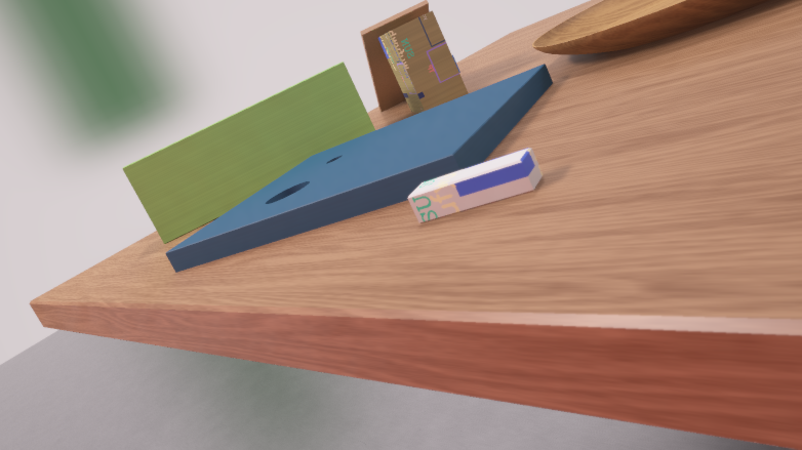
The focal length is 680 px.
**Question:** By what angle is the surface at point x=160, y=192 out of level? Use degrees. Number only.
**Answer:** 90

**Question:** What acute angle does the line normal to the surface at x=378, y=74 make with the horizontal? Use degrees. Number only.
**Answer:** 60

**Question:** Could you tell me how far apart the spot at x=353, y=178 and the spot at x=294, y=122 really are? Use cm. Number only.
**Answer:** 23

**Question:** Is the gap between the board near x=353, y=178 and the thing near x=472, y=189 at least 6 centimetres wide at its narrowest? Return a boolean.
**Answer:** false

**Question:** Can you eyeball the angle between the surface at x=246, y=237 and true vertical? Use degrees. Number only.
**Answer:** 0

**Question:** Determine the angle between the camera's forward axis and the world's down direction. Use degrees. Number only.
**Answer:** 76

